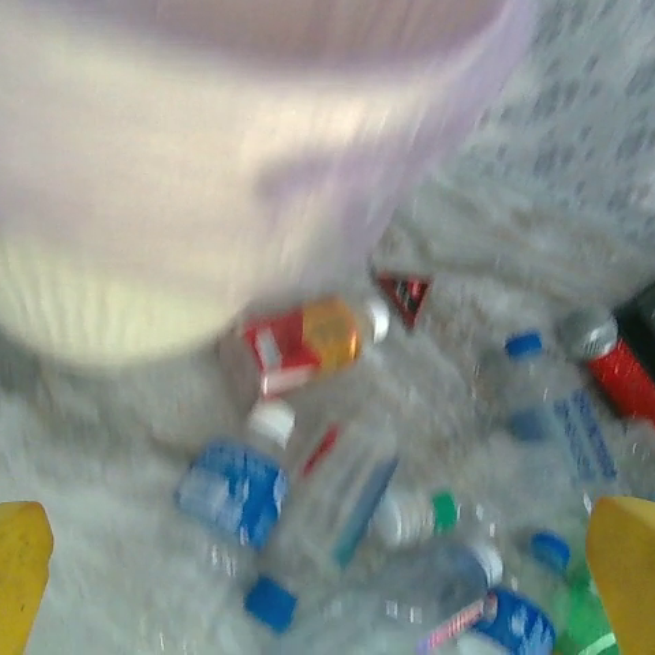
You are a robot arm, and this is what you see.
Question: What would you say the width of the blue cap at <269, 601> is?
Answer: approximately 3.1 centimetres

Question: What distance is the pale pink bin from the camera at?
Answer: approximately 14.3 centimetres

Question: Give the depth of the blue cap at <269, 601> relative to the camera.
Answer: approximately 33.0 centimetres

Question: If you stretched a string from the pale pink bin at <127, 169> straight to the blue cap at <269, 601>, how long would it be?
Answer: approximately 28.4 centimetres

